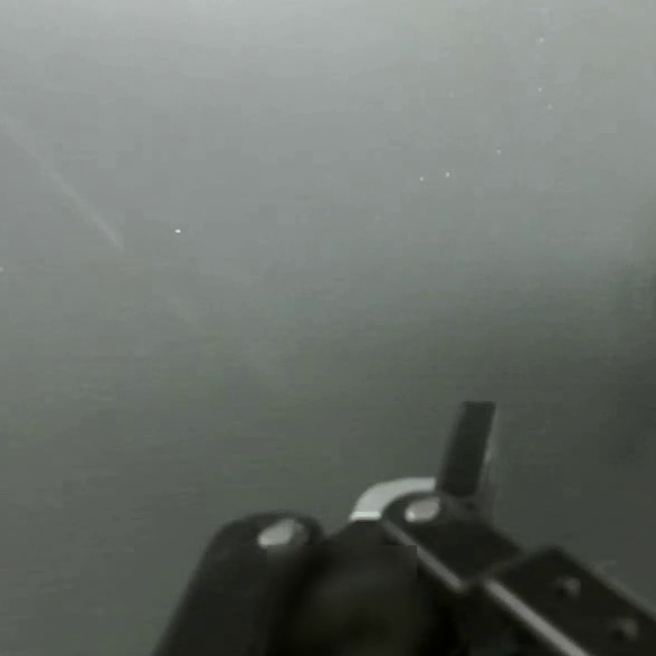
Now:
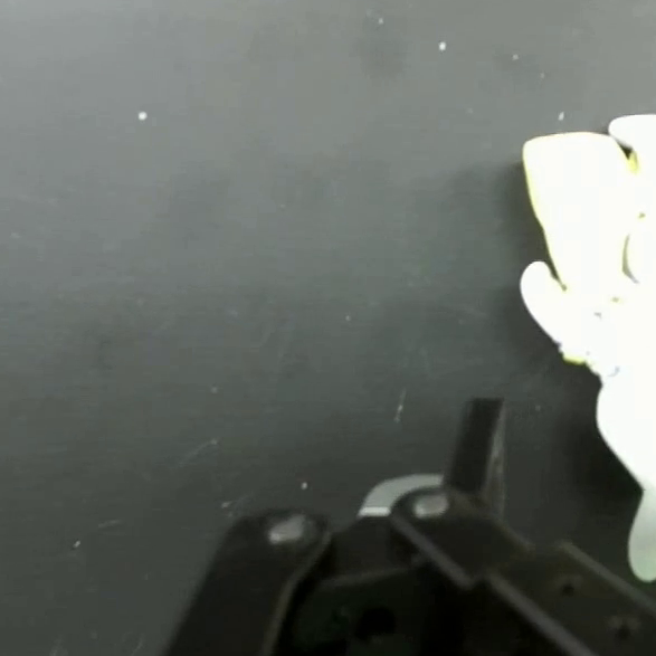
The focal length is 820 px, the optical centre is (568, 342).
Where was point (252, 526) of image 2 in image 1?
on the gripper
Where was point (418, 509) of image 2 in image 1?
on the gripper
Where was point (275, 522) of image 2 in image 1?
on the gripper
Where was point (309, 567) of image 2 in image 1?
on the gripper
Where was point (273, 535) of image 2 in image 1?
on the gripper
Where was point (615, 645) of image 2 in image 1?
on the gripper
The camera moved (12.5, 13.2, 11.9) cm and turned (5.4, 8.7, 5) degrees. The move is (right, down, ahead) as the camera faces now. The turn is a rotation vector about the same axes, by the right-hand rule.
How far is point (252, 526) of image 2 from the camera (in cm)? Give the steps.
Match in image 1: it moves with the camera, so can't triangulate
Estimated depth ≈ 10.8 cm
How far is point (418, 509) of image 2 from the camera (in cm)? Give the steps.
Match in image 1: it moves with the camera, so can't triangulate
Estimated depth ≈ 11.4 cm
